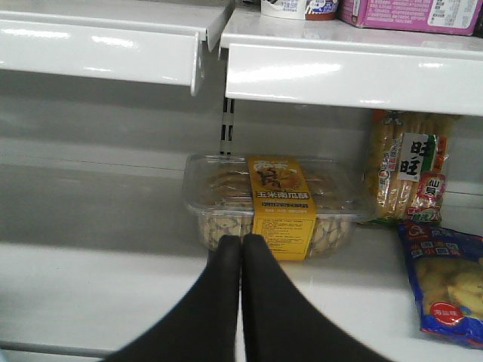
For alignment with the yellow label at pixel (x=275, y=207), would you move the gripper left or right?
right

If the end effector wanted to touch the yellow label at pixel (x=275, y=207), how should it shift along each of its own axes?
0.041m to the right, 0.130m down, 0.289m forward

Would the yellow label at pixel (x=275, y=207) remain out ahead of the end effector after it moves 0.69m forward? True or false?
false

